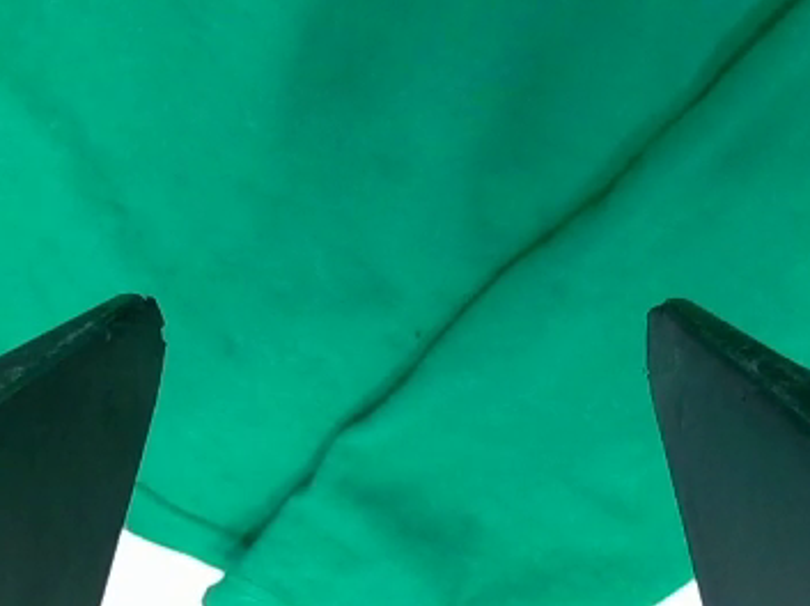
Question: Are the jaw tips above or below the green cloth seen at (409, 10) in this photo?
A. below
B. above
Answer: A

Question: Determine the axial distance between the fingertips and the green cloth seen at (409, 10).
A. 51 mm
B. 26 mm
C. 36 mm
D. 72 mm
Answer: A

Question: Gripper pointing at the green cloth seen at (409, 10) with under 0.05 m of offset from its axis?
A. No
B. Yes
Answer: B

